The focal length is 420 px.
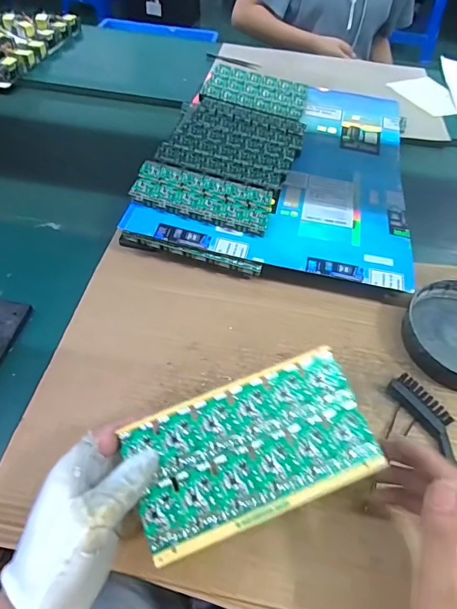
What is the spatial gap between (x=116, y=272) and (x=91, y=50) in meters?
0.82

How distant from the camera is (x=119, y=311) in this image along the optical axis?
1.659 ft

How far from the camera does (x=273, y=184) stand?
59.0 cm

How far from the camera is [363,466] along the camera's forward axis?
0.31 meters

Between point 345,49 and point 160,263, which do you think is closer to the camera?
point 160,263

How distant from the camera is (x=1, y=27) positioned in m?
1.05

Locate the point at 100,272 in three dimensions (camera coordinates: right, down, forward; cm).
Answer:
(-16.2, -4.1, 53.0)

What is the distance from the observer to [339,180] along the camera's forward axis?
0.63 metres

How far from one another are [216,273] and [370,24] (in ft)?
3.30

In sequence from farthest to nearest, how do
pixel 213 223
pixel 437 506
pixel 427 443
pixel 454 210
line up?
pixel 454 210 → pixel 213 223 → pixel 427 443 → pixel 437 506

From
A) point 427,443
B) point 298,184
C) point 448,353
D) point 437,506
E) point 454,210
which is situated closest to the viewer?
point 437,506

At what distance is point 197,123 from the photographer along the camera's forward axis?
2.174ft

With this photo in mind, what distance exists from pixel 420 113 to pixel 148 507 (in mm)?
914

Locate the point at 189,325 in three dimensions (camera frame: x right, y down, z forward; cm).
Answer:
(-4.6, 2.5, 50.2)

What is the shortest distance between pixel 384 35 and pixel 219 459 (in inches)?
55.60

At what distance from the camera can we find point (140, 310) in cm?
51.2

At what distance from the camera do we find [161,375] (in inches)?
17.55

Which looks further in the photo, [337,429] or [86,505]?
[337,429]

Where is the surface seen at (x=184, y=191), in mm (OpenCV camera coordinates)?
(-58, -148, 548)

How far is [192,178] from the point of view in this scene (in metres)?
0.57

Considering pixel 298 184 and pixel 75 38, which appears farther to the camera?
pixel 75 38

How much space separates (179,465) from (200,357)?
17.1 cm

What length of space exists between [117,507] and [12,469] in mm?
168
